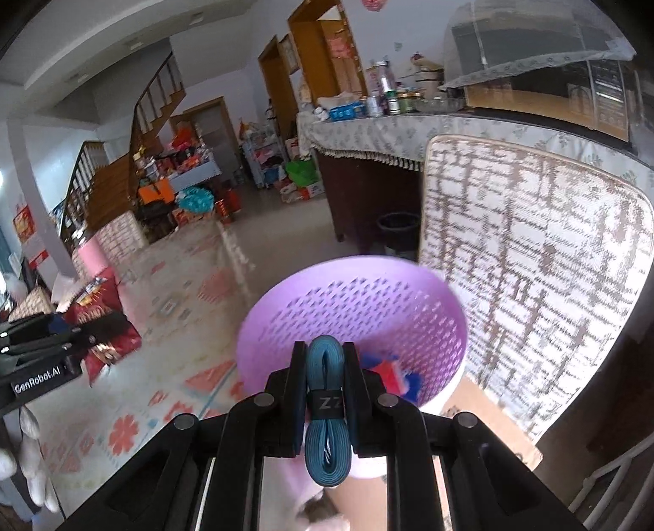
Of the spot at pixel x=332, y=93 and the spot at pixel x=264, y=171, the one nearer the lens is the spot at pixel x=332, y=93.
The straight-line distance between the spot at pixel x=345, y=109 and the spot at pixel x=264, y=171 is 292.8 cm.
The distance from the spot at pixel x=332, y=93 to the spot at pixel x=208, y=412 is 288.7 cm.
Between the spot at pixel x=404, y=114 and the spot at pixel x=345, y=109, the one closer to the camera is the spot at pixel x=404, y=114.
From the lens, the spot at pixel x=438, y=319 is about 26.2 cm away.
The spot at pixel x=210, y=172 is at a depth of 266.1 cm.
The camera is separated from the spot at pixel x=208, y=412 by 19.0 cm.
